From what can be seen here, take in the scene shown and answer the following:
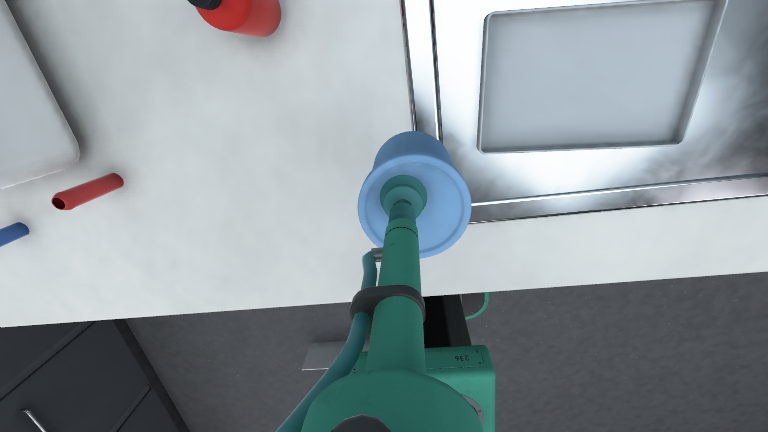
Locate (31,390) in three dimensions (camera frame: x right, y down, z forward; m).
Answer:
(-1.479, 0.732, 1.386)

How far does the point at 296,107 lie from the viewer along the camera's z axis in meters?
0.436

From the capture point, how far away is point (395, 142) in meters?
0.281

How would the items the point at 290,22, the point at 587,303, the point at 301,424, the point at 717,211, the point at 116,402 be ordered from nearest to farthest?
the point at 301,424, the point at 290,22, the point at 717,211, the point at 587,303, the point at 116,402

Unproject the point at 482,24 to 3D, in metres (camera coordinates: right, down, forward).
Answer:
(0.114, -0.222, 0.384)

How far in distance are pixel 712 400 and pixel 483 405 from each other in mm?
2147

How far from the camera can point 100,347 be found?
1.692m

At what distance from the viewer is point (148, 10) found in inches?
15.68

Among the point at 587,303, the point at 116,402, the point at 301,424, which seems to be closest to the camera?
the point at 301,424

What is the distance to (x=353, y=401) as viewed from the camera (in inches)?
2.67

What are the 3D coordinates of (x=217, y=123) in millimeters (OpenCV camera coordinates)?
(-227, -126, 451)

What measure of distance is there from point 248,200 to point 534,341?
68.98 inches

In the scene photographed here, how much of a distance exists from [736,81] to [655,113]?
0.090 meters

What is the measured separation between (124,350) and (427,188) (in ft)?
7.524

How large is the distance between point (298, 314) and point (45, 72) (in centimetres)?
151.2

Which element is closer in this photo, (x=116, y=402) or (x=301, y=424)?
(x=301, y=424)

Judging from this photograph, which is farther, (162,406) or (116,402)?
(162,406)

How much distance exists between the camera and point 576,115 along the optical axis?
419mm

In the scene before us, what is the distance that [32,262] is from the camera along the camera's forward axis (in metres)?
0.567

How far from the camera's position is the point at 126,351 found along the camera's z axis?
6.016 ft

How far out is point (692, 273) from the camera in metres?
0.507

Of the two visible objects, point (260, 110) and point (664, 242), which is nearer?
point (260, 110)

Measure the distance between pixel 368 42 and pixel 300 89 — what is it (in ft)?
0.341
